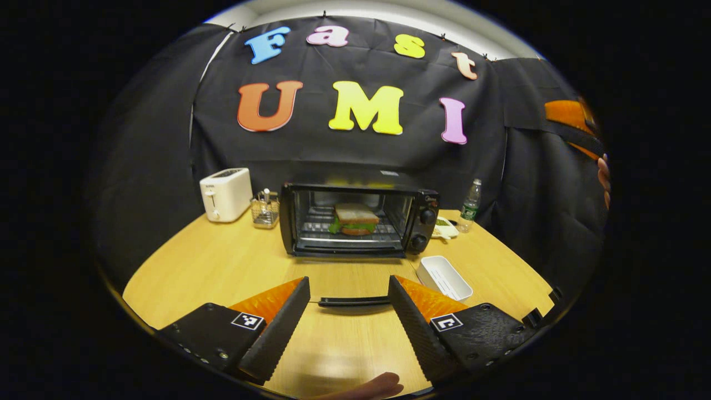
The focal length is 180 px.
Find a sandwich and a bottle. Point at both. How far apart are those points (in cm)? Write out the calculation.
Sandwich: pixel (356, 221), depth ~ 40.1 cm
Bottle: pixel (470, 207), depth ~ 48.9 cm
Difference across the image ~ 37.4 cm
Depth difference = 48.9 - 40.1 = 8.8 cm
Distance = sqrt(difference across the image**2 + depth difference**2) = sqrt(37.4**2 + 8.8**2) = 38.4 cm
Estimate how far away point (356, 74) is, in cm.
59.8
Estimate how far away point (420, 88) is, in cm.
63.5
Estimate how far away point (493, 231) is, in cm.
82.7
